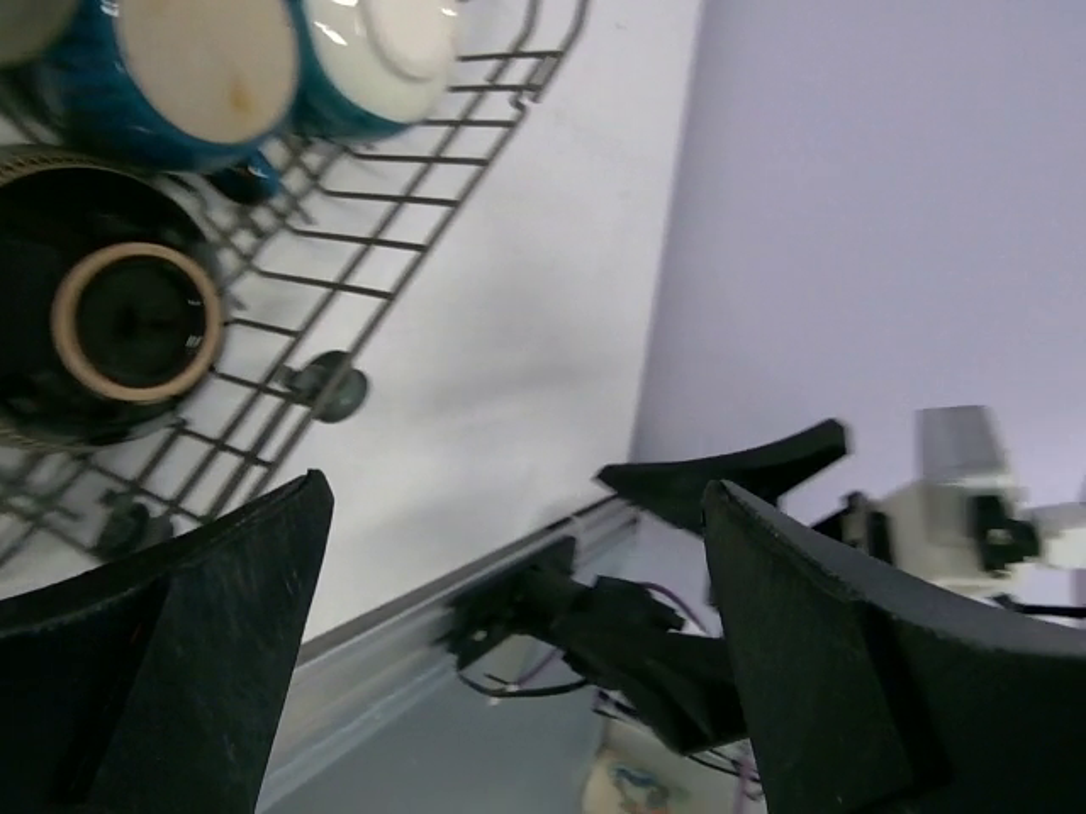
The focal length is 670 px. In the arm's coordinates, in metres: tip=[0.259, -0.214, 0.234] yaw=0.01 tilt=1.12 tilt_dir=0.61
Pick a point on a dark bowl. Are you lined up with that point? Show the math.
Dark bowl: pixel (128, 314)
Where the gripper would land if it went straight down: (141, 381)
Error right in the image ≈ 0.000 m
Error up in the image ≈ 0.023 m
Image right, in the arm's axes = (cos(yaw), sin(yaw)) = (cos(0.01), sin(0.01)) = (1.000, 0.010)
Image up, in the arm's axes = (-sin(yaw), cos(yaw)) = (-0.010, 1.000)
Move = error right * image right + error up * image up = 0.000 * (1.000, 0.010) + 0.023 * (-0.010, 1.000) = (0.000, 0.023) m
Goal = tip + move = (0.259, -0.214) + (0.000, 0.023) = (0.259, -0.191) m
Distance to move = sqrt(0.000^2 + 0.023^2) = 0.023 m
Lined up (within 0.02 m)? 0.023 >= 0.02, so no
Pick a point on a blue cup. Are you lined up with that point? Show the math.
Blue cup: pixel (204, 68)
Where the gripper would land if it went straight down: (141, 381)
Error right in the image ≈ 0.037 m
Error up in the image ≈ 0.099 m
Image right, in the arm's axes = (cos(yaw), sin(yaw)) = (cos(0.01), sin(0.01)) = (1.000, 0.010)
Image up, in the arm's axes = (-sin(yaw), cos(yaw)) = (-0.010, 1.000)
Move = error right * image right + error up * image up = 0.037 * (1.000, 0.010) + 0.099 * (-0.010, 1.000) = (0.036, 0.099) m
Goal = tip + move = (0.259, -0.214) + (0.036, 0.099) = (0.295, -0.115) m
Distance to move = sqrt(0.036^2 + 0.099^2) = 0.105 m
Lined up (within 0.02 m)? 0.105 >= 0.02, so no
